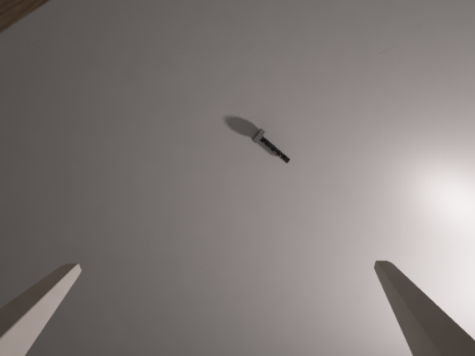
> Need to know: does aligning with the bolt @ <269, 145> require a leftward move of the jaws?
no
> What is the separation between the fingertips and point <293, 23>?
28.8 cm
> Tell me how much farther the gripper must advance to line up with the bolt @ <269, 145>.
25.3 cm
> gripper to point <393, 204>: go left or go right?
right
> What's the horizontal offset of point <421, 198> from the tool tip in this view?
right 24.8 cm
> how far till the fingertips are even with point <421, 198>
26.9 cm
